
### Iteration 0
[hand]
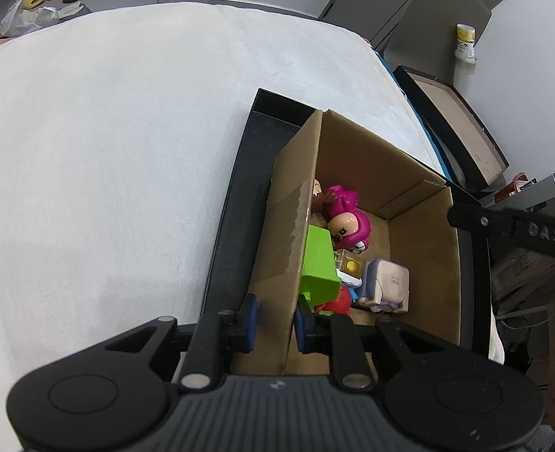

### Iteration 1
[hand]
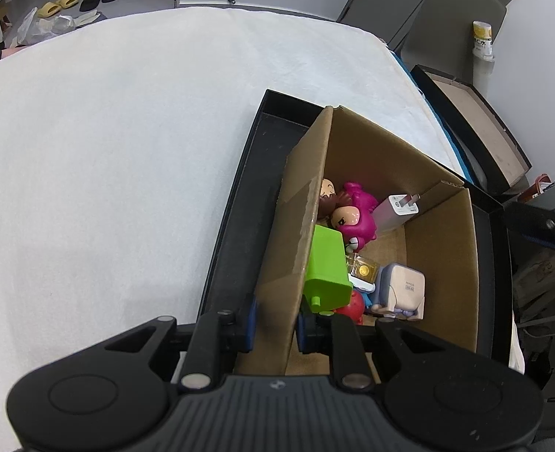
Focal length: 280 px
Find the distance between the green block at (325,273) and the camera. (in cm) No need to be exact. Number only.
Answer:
16
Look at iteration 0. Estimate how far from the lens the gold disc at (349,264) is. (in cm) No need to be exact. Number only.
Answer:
21
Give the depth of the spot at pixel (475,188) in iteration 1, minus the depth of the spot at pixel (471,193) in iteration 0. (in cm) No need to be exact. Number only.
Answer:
-15
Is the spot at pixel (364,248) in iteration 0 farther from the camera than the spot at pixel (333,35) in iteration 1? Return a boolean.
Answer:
False
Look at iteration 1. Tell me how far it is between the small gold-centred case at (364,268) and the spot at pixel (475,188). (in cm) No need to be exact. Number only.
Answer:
24
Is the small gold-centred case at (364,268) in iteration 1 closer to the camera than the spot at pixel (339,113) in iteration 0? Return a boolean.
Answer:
True
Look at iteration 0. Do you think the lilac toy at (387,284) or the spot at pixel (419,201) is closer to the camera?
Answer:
lilac toy at (387,284)
